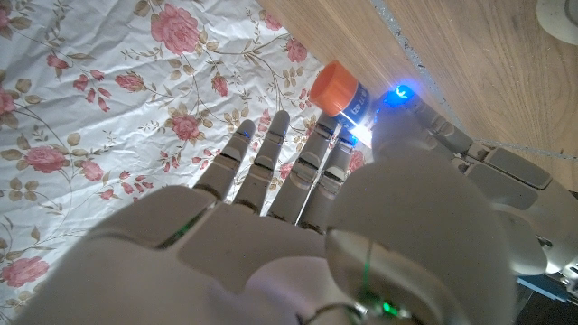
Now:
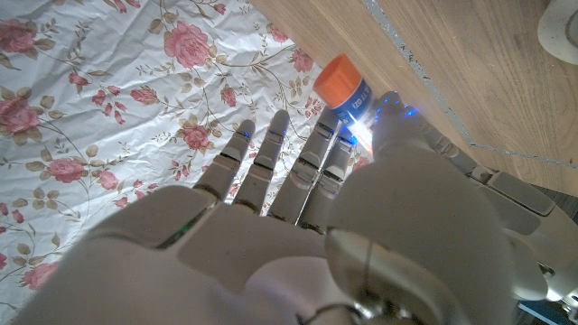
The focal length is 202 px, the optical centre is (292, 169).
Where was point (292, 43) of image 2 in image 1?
[285, 32]
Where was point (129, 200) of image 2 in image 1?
[115, 193]
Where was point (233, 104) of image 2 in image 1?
[225, 93]
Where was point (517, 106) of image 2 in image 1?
[512, 94]
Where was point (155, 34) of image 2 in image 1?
[141, 17]
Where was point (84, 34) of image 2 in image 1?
[63, 14]
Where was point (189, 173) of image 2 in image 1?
[178, 165]
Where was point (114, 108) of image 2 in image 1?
[97, 94]
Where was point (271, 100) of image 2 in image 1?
[264, 90]
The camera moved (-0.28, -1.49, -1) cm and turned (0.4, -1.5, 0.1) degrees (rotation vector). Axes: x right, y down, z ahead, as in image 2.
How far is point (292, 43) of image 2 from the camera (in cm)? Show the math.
Same point in image 1: (285, 32)
Lens distortion: small, but non-square pixels can throw off triangulation
Estimated depth ≈ 50.5 cm
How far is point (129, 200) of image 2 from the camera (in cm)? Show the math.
Same point in image 1: (115, 193)
Lens distortion: small
With the camera's turn undone = (115, 193) rotated by (-0.4, 1.5, -0.1) degrees = (124, 194)
Parallax in y = 194 - 200 = -6 px, too small to triangulate
Estimated depth ≈ 46.0 cm
